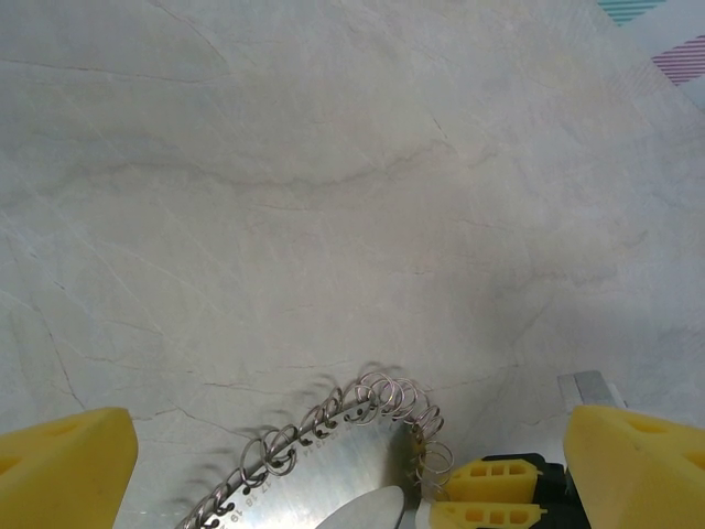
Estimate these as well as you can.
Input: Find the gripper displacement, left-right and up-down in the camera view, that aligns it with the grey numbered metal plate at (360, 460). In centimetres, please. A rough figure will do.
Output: right by 1 cm and down by 14 cm
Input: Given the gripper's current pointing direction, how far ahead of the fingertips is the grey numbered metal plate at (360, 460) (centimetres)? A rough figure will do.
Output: 11 cm
